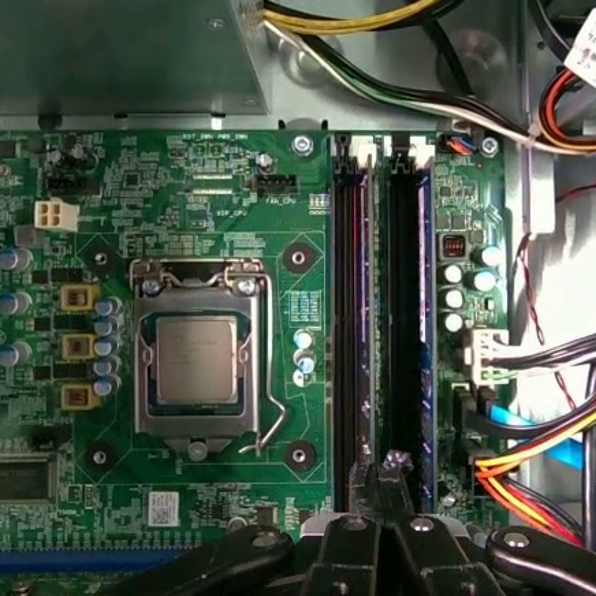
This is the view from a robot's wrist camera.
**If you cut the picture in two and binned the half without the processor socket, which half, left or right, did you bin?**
Right

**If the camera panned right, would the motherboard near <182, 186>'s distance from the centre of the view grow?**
Yes

